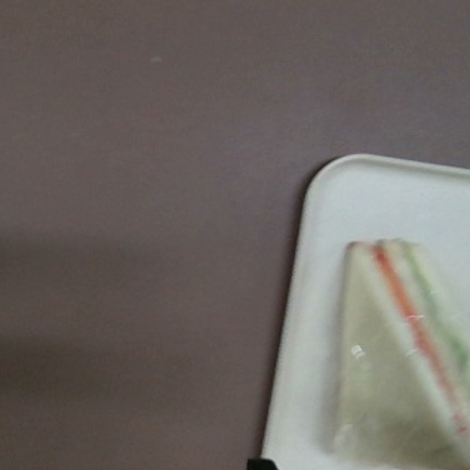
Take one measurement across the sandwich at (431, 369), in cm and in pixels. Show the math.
True span ~ 12.8 cm
Edges: (426, 469), (436, 278)
Apparent span = sqrt((436 - 426)**2 + (469 - 278)**2) = 191 px
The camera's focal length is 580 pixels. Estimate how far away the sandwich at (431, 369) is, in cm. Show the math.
Distance from the camera = focal length * true span / apparent span = 580 * 12.8 / 191 = 38.9 cm
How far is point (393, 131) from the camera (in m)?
0.379
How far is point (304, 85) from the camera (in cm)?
37.8
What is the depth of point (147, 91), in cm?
38.0
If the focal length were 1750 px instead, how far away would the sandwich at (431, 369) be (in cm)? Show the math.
Distance from the camera = focal length * true span / apparent span = 1750 * 12.8 / 191 = 117.3 cm
